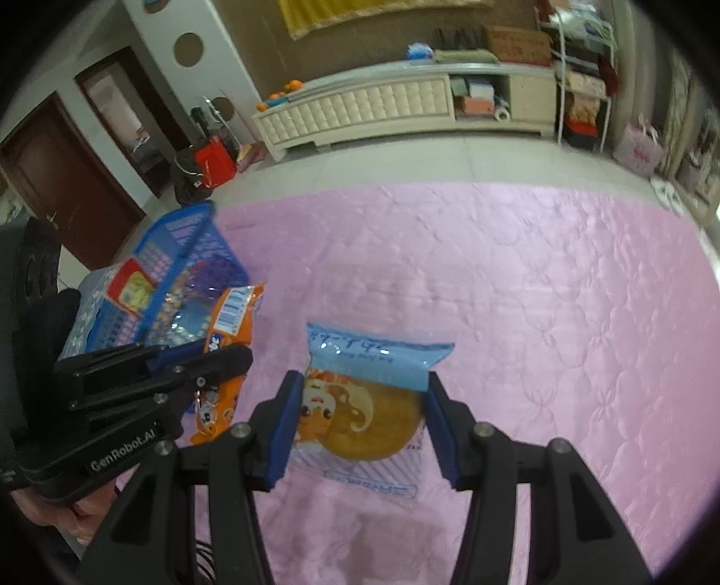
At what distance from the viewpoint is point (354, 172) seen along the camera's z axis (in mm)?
1229

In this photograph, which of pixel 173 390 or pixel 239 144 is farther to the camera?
pixel 239 144

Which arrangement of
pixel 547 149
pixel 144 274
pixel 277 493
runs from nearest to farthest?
pixel 277 493 → pixel 144 274 → pixel 547 149

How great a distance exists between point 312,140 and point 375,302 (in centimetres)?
151.8

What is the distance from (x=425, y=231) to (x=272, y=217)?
261 millimetres

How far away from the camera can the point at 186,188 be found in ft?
5.018

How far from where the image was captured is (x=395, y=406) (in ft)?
0.339

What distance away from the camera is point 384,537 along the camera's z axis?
0.563 ft

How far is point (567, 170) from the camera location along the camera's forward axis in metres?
0.898

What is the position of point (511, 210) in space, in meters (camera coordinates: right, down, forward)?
(0.199, -0.128, 0.308)

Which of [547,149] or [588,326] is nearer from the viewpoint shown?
[588,326]

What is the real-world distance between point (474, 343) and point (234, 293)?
0.209 meters

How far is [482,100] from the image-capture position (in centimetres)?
100.1

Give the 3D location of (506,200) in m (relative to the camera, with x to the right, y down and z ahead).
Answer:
(0.199, -0.148, 0.320)

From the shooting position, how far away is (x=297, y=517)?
197 millimetres

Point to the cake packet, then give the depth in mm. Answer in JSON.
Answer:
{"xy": [367, 405], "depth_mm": 104}

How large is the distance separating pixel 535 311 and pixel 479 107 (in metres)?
1.378

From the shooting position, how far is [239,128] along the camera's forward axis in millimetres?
1608
